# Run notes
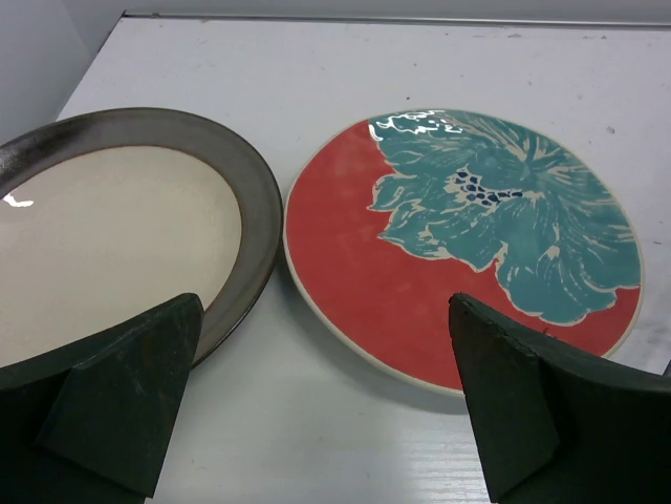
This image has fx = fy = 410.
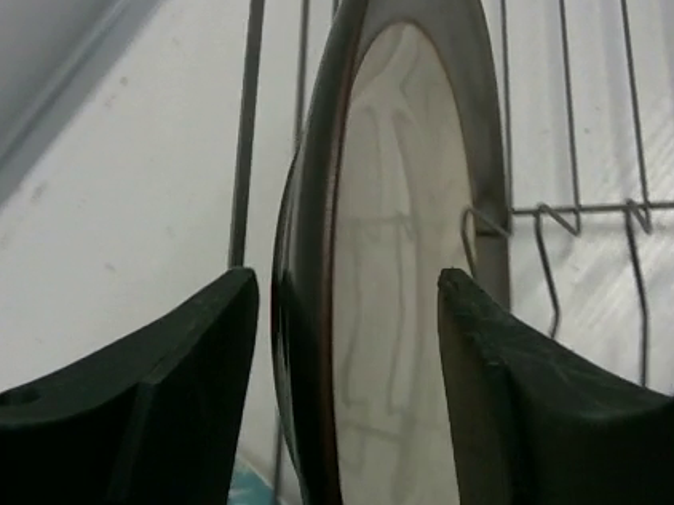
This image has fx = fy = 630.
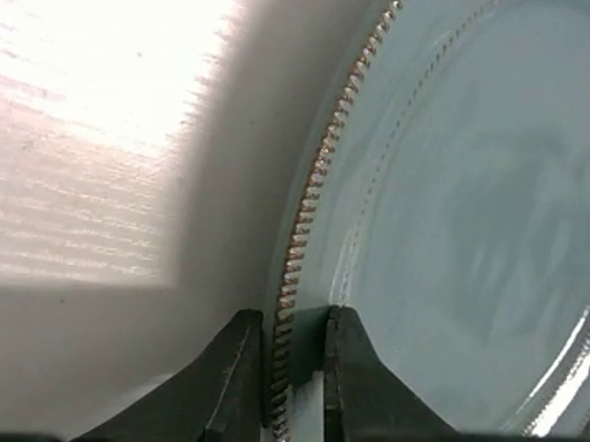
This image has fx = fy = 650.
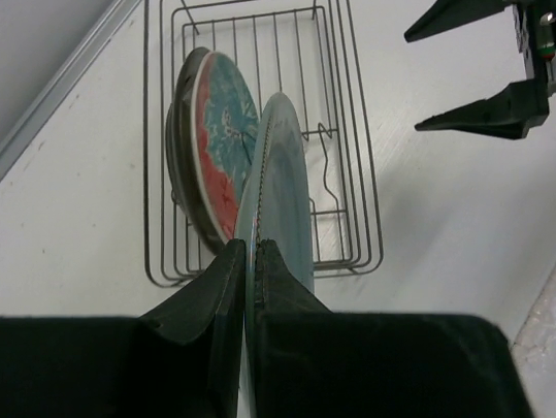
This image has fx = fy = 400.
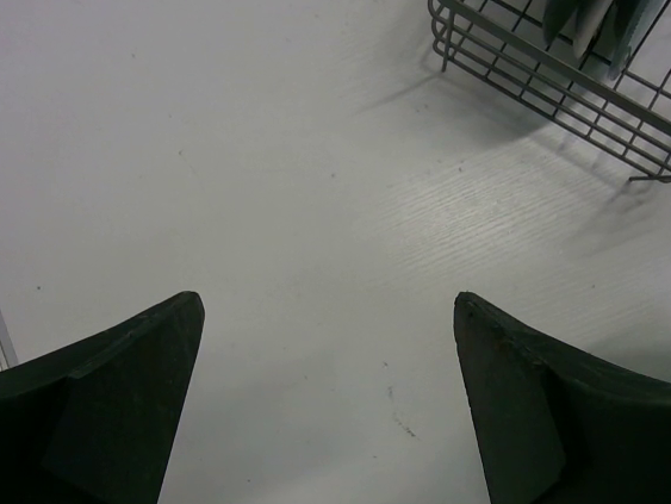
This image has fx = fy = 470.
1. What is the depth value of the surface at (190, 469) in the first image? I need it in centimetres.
19.6 centimetres
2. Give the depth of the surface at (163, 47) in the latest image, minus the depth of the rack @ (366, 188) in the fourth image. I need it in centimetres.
-15.5 centimetres
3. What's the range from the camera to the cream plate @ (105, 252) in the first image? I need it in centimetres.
26.7 centimetres
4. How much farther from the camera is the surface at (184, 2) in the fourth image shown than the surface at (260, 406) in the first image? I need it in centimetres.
35.7 centimetres
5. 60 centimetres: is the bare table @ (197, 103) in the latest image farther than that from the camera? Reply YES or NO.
NO
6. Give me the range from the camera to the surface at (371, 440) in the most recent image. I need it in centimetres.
35.0 centimetres
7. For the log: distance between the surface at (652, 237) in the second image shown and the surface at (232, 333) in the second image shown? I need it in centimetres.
23.6 centimetres
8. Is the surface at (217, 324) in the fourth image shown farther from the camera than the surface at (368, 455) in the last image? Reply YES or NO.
NO
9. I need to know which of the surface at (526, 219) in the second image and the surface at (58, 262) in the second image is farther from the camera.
the surface at (58, 262) in the second image
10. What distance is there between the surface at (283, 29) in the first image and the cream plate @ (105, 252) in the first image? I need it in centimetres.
29.5 centimetres
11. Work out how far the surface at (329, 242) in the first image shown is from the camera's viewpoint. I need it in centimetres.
25.0 centimetres
